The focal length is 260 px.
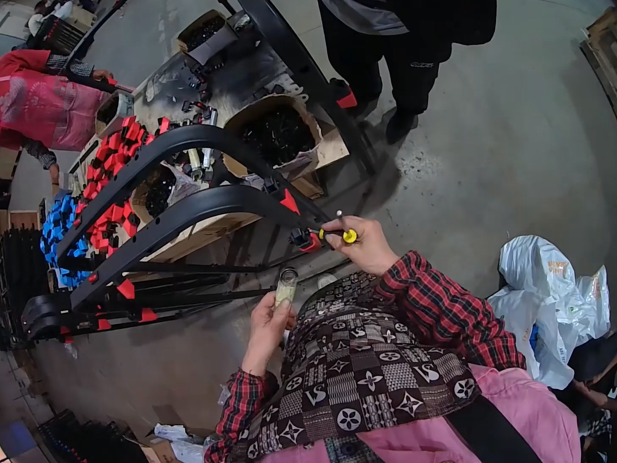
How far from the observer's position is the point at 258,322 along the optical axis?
375mm

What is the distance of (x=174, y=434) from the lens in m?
1.525

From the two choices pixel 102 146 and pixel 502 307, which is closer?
pixel 102 146

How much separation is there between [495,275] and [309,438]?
135.1cm

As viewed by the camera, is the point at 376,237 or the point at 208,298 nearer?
the point at 376,237

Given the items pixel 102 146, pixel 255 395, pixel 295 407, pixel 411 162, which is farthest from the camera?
pixel 411 162

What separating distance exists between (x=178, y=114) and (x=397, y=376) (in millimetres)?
763

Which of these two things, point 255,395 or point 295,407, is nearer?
point 295,407

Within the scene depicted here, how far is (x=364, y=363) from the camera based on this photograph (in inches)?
8.85

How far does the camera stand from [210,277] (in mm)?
1444

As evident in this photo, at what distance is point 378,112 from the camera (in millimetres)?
1206

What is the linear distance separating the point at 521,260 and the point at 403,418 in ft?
3.944

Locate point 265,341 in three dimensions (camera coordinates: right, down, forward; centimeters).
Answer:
(-6.4, 16.5, 36.3)

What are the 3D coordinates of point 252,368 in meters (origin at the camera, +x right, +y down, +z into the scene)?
(-0.084, 0.207, 0.350)

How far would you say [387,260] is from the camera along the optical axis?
342mm

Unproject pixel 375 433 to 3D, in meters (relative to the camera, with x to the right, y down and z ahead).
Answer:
(0.058, 0.164, 0.161)

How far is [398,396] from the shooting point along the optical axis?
0.569 ft

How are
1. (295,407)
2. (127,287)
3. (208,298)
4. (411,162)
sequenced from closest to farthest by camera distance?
(295,407)
(127,287)
(411,162)
(208,298)

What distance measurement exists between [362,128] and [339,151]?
2.743 ft

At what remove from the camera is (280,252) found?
1.346m

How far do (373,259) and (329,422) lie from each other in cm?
21.9

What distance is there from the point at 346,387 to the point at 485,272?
1257mm

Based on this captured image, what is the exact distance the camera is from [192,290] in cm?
151.6
